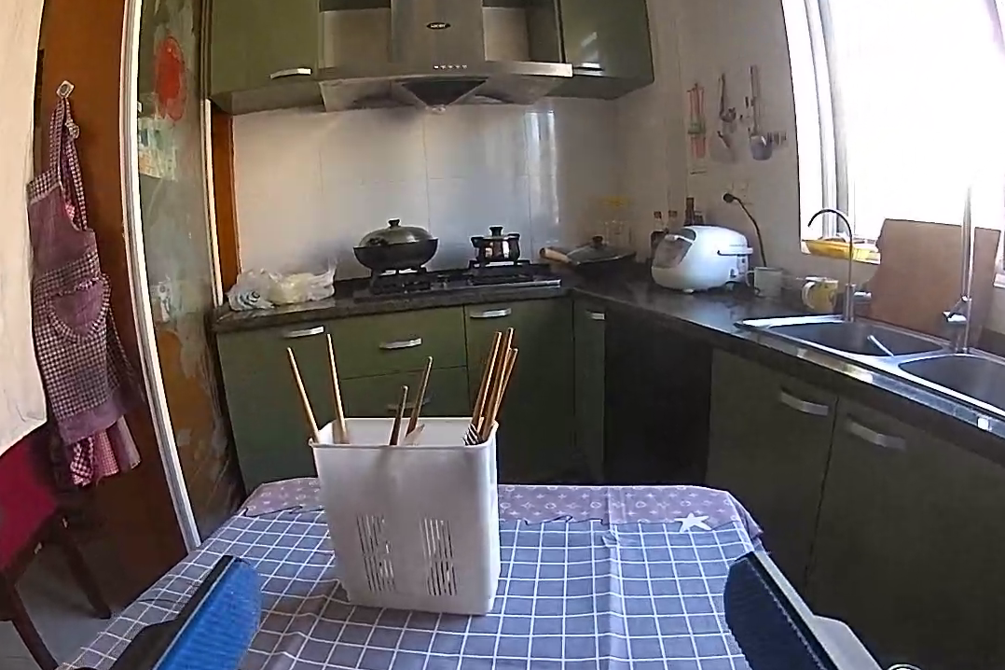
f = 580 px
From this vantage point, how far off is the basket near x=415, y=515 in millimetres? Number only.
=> 438
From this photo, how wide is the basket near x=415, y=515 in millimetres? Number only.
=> 141
